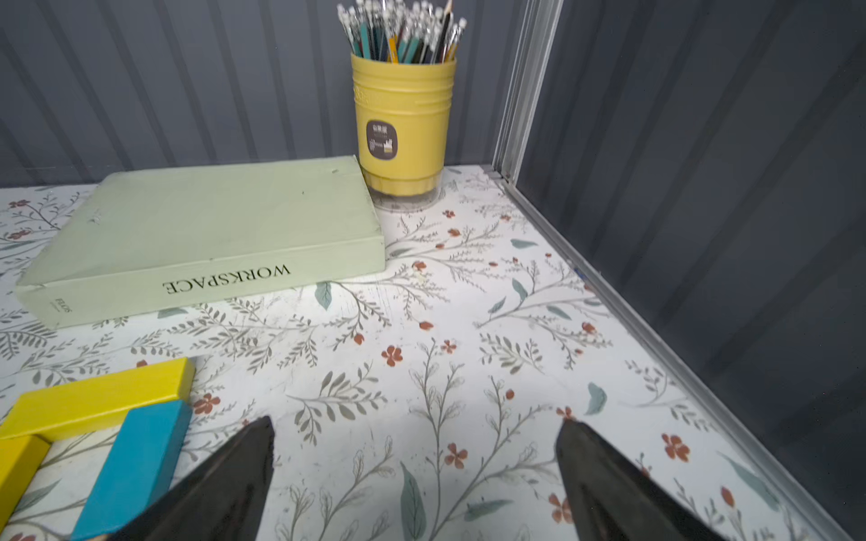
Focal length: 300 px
Measured at the fingertips, my distance to the blue block at column 133, row 479 is 171 mm.
The yellow bar at column 61, row 412 is at a depth of 180 mm.
With respect to the gripper tips, the lateral displacement of the yellow bar at column 61, row 412 is 214 mm to the left.
